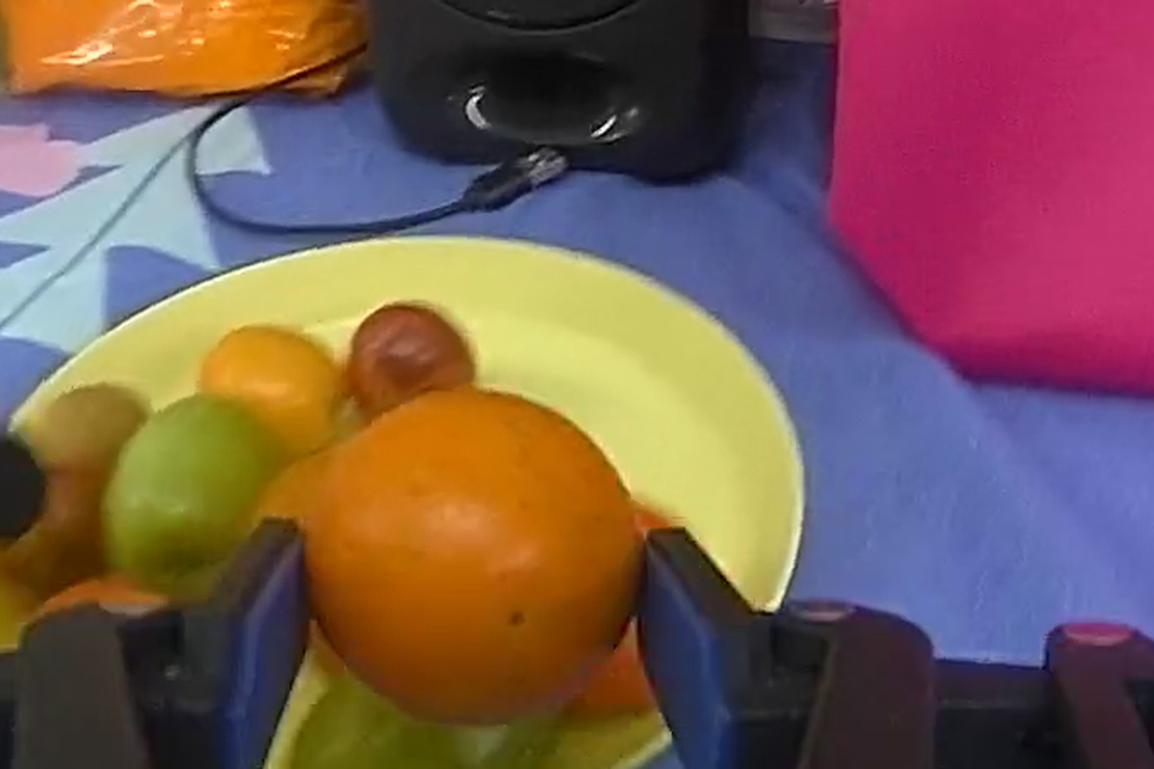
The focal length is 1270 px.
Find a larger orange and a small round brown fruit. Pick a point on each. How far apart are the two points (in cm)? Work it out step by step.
Larger orange: pixel (467, 553), depth: about 12.3 cm
Small round brown fruit: pixel (401, 353), depth: about 28.7 cm
Gap across the image: about 1.6 cm
Depth gap = 28.7 - 12.3 = 16.4 cm
Straight-line distance = sqrt(gap across the image^2 + depth gap^2) = sqrt(1.6^2 + 16.4^2) = 16.5 cm
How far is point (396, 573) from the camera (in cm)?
12.4
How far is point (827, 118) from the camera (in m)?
0.415
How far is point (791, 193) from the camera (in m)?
0.374
